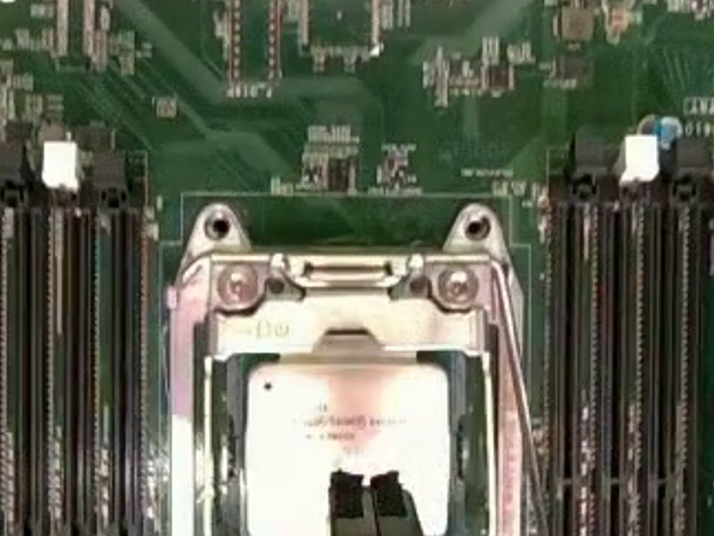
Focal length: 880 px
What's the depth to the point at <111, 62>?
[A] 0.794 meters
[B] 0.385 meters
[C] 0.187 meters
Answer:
[C] 0.187 meters
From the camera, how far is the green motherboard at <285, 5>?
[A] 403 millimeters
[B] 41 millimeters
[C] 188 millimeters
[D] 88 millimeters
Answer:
[C] 188 millimeters
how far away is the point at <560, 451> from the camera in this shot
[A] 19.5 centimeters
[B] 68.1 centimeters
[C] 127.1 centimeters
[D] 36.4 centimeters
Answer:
[A] 19.5 centimeters
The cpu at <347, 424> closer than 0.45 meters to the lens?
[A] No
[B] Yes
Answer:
[B] Yes
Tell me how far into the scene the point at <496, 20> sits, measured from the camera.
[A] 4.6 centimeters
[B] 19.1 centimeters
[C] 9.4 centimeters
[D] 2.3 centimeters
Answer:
[B] 19.1 centimeters
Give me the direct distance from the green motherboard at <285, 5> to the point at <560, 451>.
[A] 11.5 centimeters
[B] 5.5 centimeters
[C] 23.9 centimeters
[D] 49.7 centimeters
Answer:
[A] 11.5 centimeters
